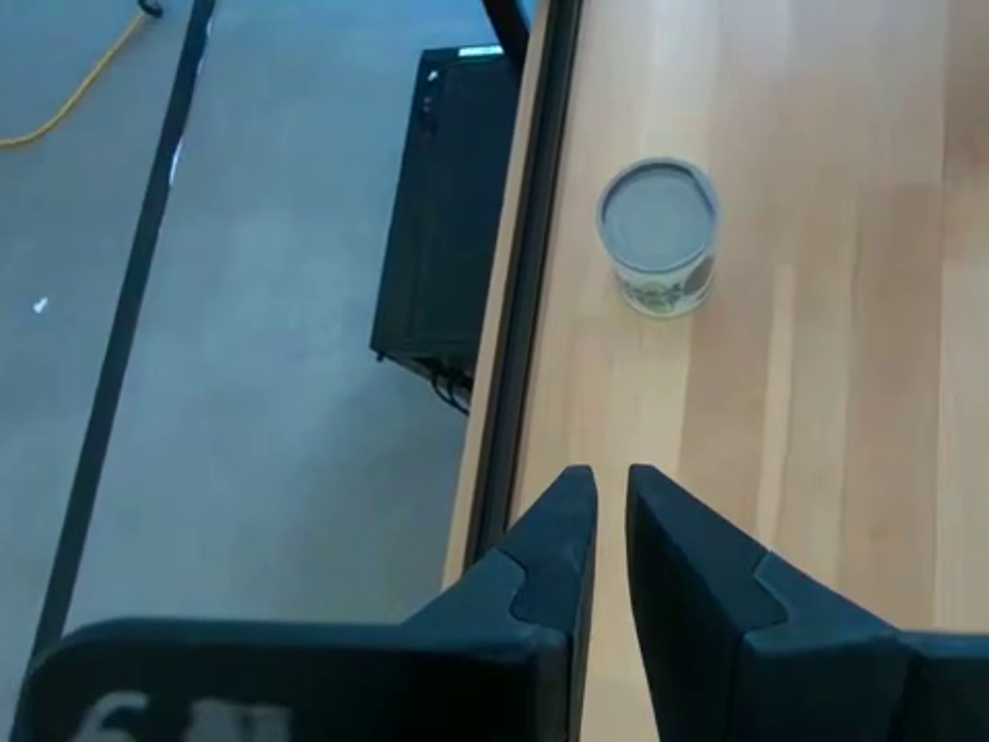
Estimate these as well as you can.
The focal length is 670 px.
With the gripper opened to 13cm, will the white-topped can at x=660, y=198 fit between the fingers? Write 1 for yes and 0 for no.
1
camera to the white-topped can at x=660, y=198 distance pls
It's 36cm away.
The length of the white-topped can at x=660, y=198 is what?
Roughly 9cm.
